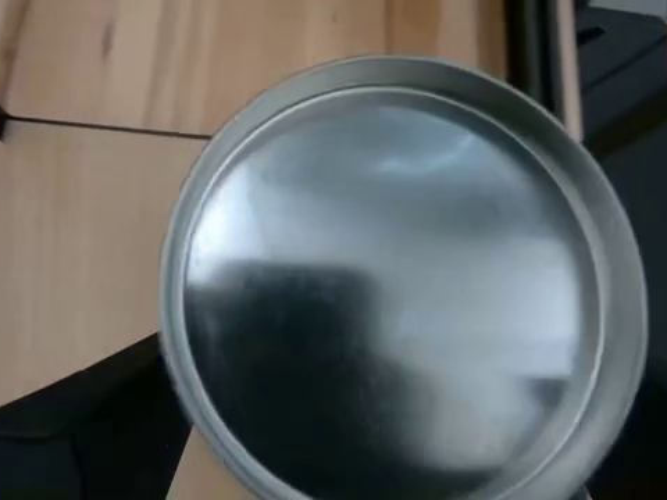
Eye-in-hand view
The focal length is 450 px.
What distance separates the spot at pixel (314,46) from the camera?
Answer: 226 millimeters.
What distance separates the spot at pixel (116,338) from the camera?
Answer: 184 millimeters.
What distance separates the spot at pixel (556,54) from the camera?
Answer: 223 millimeters.
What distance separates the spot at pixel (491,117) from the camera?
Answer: 84 millimeters.
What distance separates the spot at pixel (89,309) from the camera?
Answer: 186 millimeters.
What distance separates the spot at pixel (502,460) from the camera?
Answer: 71 millimeters.
